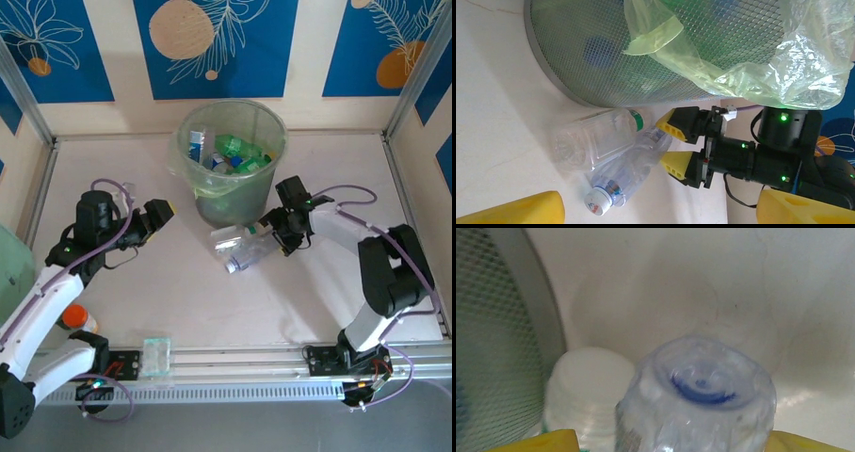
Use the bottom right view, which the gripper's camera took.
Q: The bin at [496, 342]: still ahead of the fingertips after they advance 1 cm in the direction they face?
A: Yes
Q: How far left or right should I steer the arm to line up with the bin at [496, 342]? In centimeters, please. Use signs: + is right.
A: -7.0
